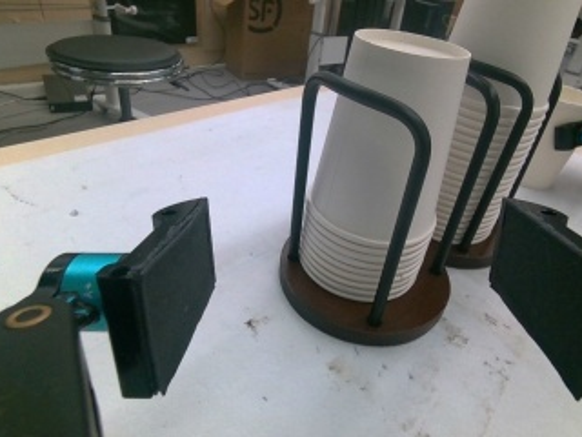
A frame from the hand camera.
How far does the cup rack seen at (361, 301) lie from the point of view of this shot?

221 mm.

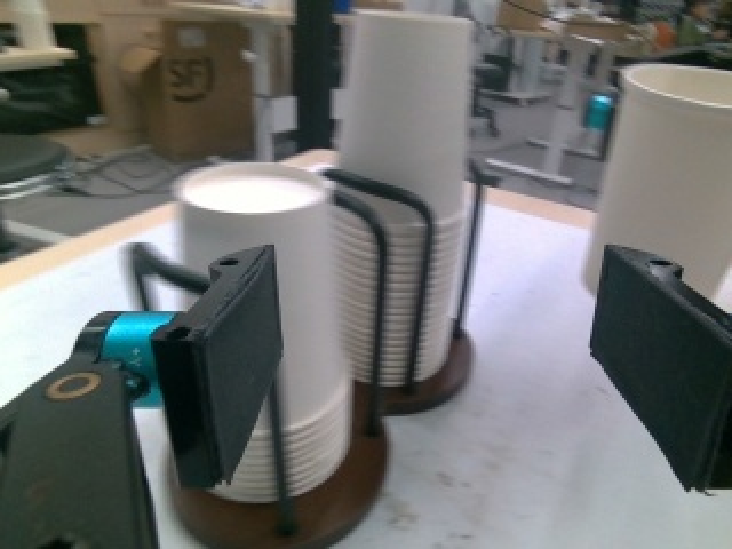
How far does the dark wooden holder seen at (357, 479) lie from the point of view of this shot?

231 mm.

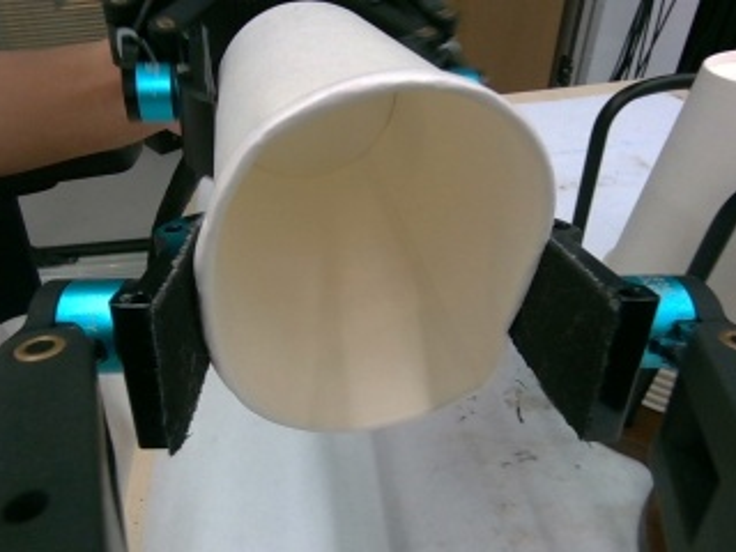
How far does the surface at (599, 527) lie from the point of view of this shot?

198 mm.

